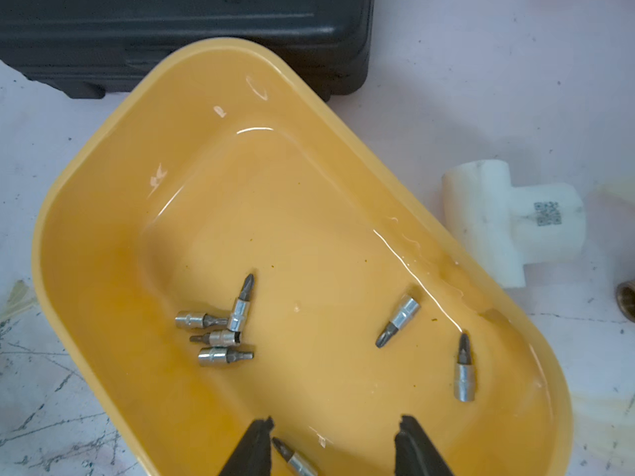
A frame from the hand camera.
Sideways and up-down adjustment to point the claw at the white plastic tee pipe fitting at (515, 227)?
[1] right 8.7 centimeters, up 2.3 centimeters [2] left 8.7 centimeters, down 2.3 centimeters [3] left 8.7 centimeters, up 2.3 centimeters [4] right 8.7 centimeters, down 2.3 centimeters
[1]
Find the distance between the white plastic tee pipe fitting at (515, 227) and the camera.
[1] 34.0 centimeters [2] 15.9 centimeters [3] 155.1 centimeters [4] 72.7 centimeters
[2]
